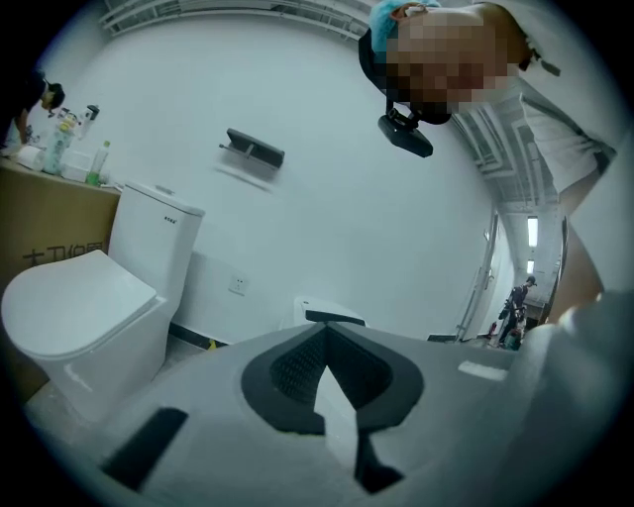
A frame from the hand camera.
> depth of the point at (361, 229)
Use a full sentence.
The point at (361, 229) has a depth from the camera of 83.9 centimeters.
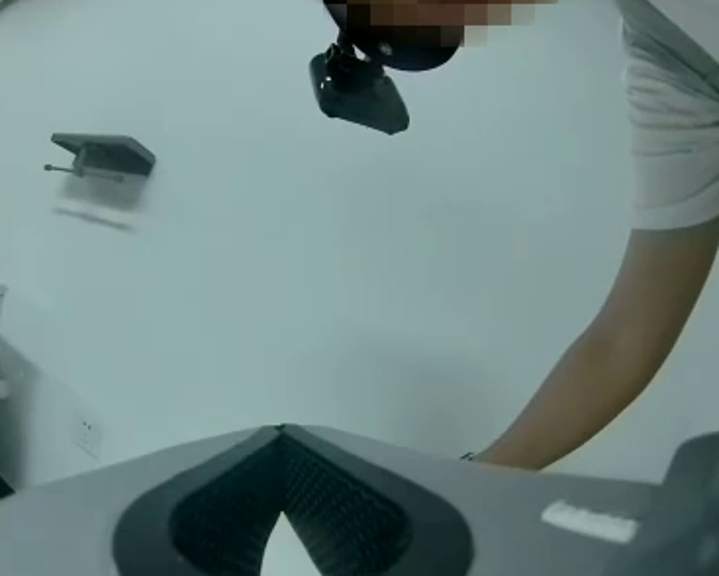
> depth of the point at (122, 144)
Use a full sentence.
The point at (122, 144) has a depth from the camera of 43.5 centimeters.
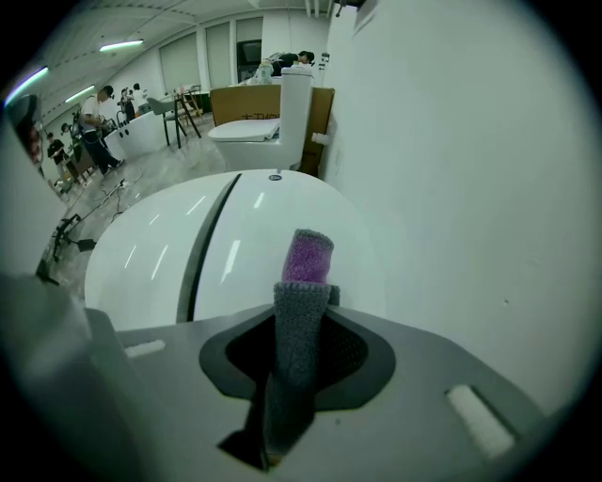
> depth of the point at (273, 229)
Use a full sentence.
The point at (273, 229) has a depth from the camera of 16.6 centimeters.
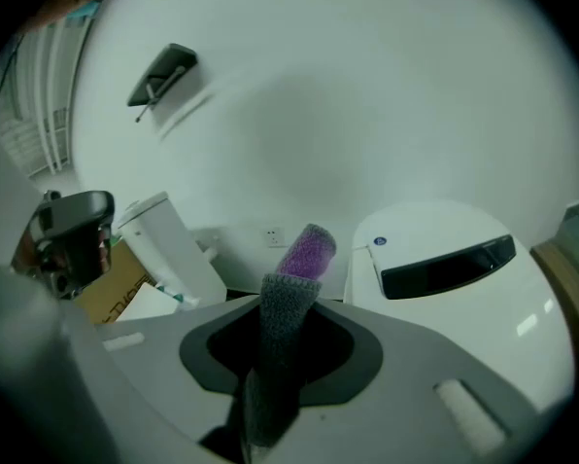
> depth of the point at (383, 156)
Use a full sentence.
The point at (383, 156) has a depth from the camera of 28.7 centimeters.
